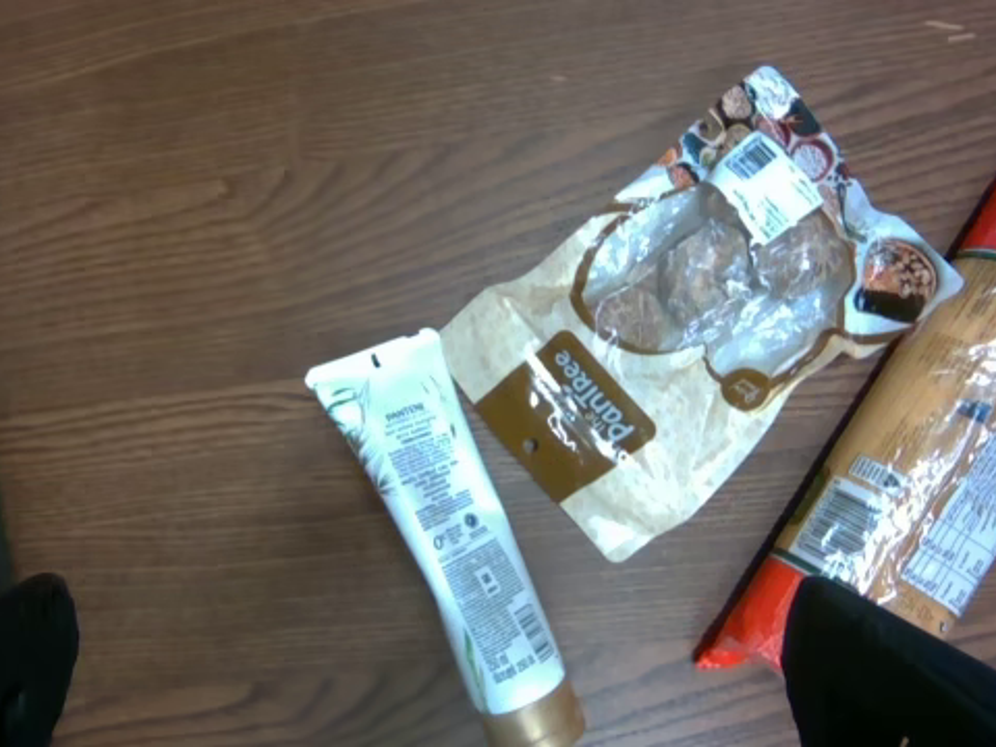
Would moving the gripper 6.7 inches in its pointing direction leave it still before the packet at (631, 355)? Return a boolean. True
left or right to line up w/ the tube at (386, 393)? Left
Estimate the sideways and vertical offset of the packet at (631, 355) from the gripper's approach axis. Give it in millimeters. 105 millimeters to the right, then 66 millimeters down
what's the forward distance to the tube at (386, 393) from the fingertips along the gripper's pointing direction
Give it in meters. Approx. 0.235 meters
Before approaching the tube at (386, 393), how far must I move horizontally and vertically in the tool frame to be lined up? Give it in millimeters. 17 millimeters to the left, then 87 millimeters down
